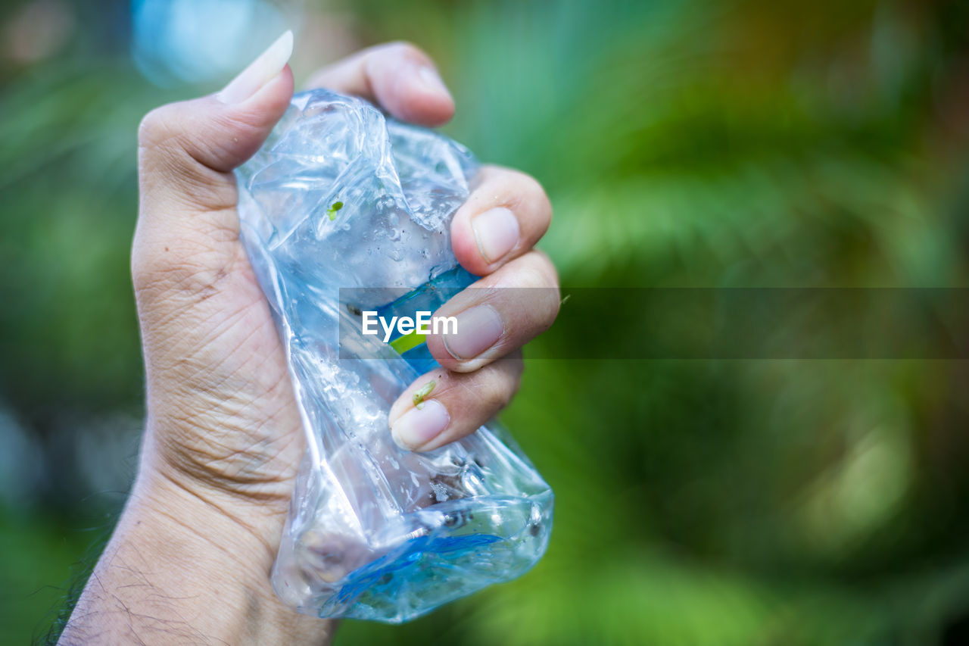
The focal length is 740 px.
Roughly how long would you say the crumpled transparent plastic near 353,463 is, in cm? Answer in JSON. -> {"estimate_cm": 16.0}
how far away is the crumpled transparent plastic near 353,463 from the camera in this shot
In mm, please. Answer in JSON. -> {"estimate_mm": 219}
